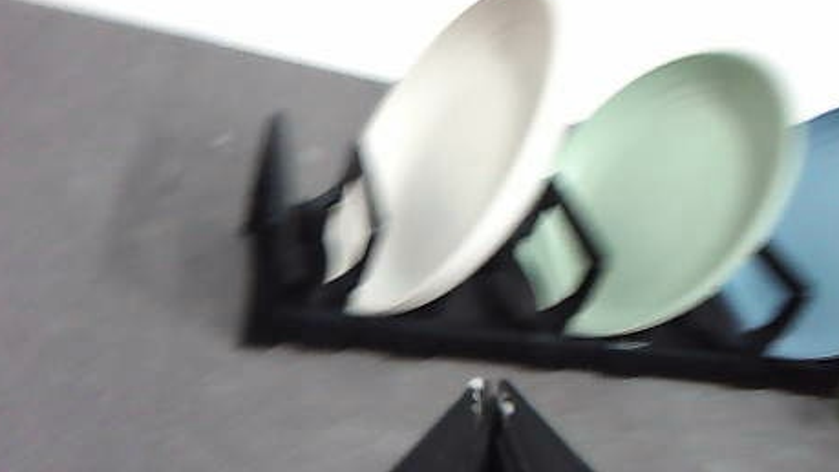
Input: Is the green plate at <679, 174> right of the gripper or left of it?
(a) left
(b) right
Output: (b) right
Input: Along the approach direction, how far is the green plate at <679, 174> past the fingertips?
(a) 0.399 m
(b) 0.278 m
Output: (a) 0.399 m
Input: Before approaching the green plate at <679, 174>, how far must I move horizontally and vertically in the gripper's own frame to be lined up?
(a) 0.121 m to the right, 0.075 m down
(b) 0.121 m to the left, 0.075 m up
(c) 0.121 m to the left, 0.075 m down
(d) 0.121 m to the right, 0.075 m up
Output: (a) 0.121 m to the right, 0.075 m down
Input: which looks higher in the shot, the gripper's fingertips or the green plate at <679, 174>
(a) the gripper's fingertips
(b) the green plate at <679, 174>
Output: (b) the green plate at <679, 174>
